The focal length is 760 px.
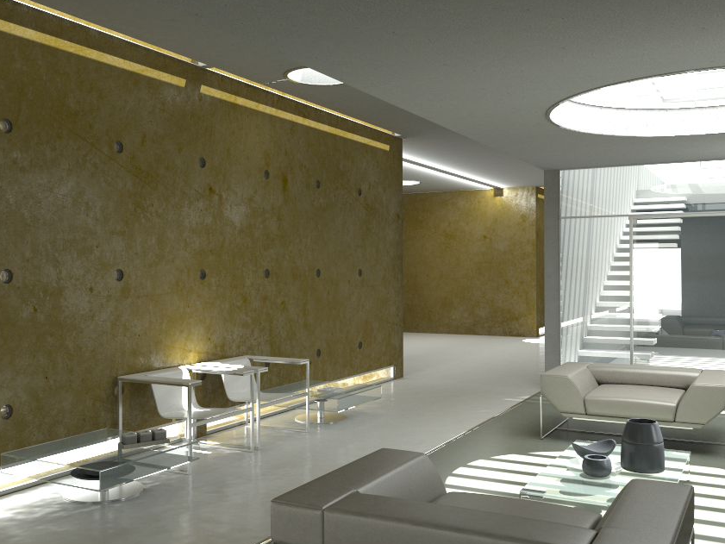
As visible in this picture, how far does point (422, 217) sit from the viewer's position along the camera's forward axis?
58.8 feet

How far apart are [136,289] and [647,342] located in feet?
19.1

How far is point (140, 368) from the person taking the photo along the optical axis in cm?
614

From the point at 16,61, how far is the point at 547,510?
4.36 m

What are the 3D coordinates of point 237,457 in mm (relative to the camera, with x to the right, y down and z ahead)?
(-993, 1472, 6070)

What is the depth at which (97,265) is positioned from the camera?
5745mm

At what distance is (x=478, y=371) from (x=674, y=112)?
17.3ft

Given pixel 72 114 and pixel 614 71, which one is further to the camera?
pixel 72 114

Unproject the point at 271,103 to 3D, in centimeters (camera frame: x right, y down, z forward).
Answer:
(-93, -171, 777)

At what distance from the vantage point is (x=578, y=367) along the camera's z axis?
7.08 metres

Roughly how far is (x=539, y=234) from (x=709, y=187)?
27.5 ft

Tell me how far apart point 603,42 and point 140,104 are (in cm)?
369

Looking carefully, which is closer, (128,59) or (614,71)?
(614,71)

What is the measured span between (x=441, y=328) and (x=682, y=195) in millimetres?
9463

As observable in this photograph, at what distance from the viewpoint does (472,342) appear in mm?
15563

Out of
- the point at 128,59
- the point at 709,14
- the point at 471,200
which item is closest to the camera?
the point at 709,14

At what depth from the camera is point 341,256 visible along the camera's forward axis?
9.06m

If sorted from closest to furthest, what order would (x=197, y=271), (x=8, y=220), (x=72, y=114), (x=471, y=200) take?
1. (x=8, y=220)
2. (x=72, y=114)
3. (x=197, y=271)
4. (x=471, y=200)

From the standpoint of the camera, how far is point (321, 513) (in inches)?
116

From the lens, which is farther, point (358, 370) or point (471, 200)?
point (471, 200)

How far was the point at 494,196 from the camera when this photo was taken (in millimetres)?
17120

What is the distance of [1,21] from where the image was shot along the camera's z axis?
16.4 ft

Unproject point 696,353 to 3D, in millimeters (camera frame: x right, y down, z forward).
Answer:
(3739, 906, 8601)
